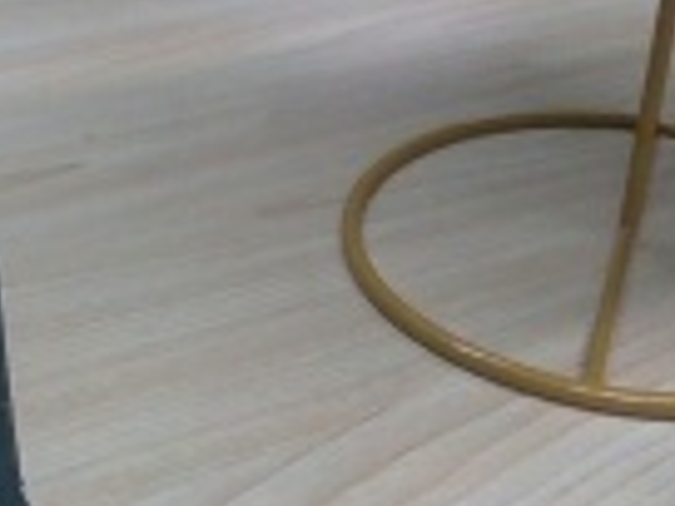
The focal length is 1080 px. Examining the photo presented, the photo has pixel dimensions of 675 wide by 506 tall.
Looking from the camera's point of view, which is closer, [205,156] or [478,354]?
[478,354]

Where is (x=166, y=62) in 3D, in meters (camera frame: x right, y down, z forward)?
(-0.064, -0.072, 0.413)

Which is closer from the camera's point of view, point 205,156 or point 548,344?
point 548,344

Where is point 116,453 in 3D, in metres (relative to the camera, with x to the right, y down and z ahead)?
(-0.045, 0.042, 0.226)

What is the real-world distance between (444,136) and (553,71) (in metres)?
0.082

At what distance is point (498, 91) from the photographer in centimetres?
39.3

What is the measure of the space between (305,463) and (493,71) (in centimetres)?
22.6

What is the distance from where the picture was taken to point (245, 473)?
0.221 m

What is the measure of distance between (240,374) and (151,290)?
0.141 feet

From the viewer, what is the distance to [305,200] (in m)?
0.320

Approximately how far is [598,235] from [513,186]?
0.036 m

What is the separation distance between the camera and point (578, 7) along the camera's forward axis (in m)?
0.473

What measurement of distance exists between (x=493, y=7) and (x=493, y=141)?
0.445ft

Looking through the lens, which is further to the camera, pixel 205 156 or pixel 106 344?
pixel 205 156

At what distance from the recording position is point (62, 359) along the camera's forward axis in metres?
0.254

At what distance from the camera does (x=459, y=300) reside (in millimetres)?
275

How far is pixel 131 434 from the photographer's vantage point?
231 millimetres

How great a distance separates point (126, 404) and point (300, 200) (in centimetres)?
10.0

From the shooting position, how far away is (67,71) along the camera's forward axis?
40.1cm

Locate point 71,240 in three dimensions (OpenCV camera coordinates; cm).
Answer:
(-7.2, -0.3, 29.9)

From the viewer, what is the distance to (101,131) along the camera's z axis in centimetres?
35.8
